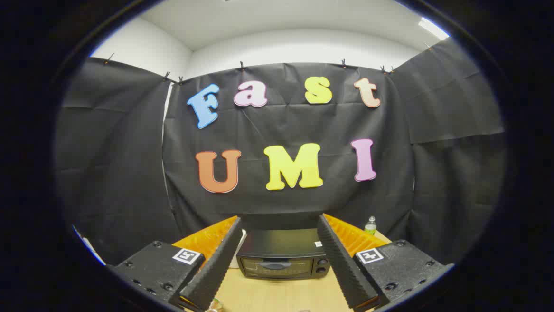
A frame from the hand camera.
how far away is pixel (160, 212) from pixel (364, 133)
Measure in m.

1.558 m

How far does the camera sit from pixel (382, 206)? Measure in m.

0.845 m

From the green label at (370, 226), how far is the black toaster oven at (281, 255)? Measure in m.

0.448 m

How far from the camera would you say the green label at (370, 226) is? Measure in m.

0.557 m

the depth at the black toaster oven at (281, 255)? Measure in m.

0.416 m

